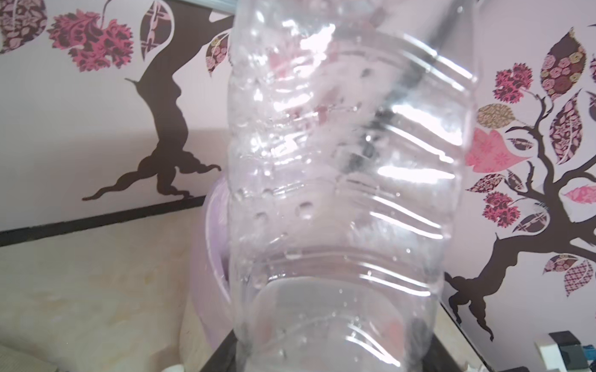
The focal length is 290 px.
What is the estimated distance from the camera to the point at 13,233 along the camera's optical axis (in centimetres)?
50.0

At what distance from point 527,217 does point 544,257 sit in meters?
0.095

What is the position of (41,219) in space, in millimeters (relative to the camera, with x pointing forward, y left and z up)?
(522, 423, -51)

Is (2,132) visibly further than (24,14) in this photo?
Yes

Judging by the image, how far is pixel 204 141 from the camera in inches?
23.93

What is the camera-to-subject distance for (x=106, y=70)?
415 millimetres

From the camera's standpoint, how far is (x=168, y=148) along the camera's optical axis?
0.571m

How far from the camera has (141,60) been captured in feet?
1.400

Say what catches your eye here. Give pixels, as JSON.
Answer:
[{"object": "large clear plastic bottle", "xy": [346, 155]}]

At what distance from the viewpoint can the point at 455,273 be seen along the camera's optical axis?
0.823 meters

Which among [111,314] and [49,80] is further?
[111,314]

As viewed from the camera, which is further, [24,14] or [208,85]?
[208,85]

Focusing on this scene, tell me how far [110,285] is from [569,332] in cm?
66.5

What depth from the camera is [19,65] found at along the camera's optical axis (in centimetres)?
36.3

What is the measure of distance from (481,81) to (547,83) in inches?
5.56

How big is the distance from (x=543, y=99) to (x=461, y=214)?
13.07 inches

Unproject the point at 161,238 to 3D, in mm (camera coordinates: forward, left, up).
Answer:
(579, 257, -93)

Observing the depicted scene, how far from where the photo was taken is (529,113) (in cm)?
62.5
